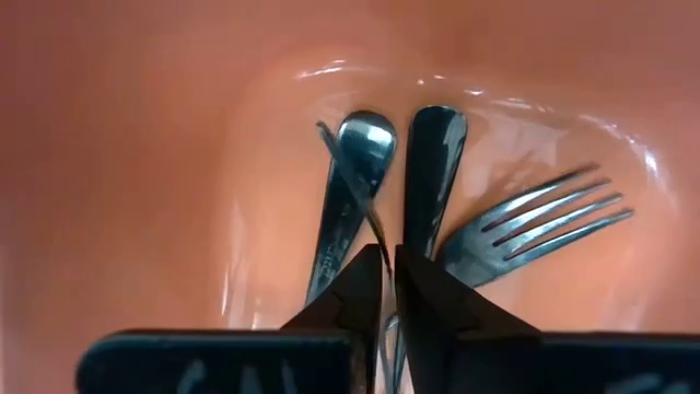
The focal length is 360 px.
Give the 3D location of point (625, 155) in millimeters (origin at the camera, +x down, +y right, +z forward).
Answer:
(-13, 85, 110)

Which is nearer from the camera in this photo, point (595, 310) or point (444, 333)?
point (444, 333)

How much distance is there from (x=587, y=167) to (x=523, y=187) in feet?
0.067

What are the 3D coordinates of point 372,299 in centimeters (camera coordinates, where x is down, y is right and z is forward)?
(2.1, 0.4, 7.2)

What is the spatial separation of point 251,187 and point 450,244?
73 mm

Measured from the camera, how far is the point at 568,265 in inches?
4.68

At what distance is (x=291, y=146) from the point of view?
122 millimetres

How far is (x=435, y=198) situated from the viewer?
0.118m

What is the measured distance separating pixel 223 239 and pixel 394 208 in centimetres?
6.5

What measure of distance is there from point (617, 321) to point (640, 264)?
0.071 feet

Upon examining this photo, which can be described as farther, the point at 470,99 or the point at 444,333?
the point at 470,99

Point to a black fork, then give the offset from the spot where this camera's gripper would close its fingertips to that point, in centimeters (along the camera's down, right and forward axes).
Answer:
(353,181), offset (-2.4, -1.1, 1.1)

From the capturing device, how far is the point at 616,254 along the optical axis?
116mm

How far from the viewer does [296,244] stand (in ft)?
0.425

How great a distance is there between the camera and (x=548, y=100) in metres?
0.109

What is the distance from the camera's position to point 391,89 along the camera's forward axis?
114mm

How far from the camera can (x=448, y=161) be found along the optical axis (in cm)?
11.5
